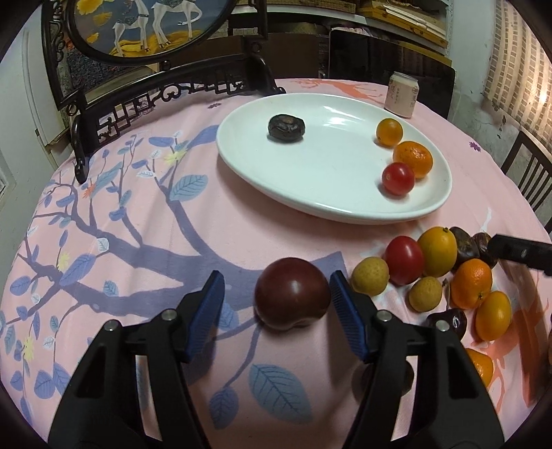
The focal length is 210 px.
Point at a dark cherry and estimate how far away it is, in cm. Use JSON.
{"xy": [292, 290], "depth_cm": 9.5}
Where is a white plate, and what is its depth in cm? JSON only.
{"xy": [326, 175], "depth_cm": 19.5}
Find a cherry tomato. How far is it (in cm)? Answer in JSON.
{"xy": [397, 177], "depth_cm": 15.8}
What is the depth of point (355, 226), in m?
0.16
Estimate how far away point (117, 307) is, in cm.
11.0
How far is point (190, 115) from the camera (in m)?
0.31
